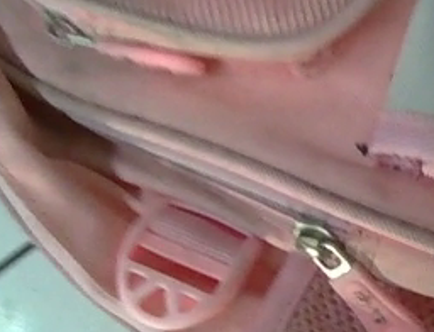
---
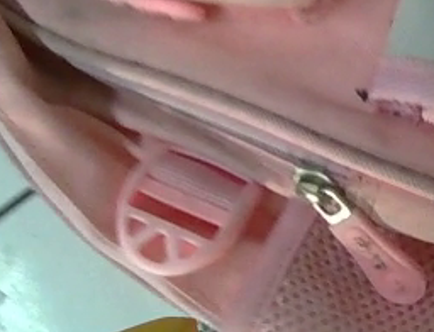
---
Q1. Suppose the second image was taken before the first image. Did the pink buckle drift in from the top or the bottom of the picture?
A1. the top

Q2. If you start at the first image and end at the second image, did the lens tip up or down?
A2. down

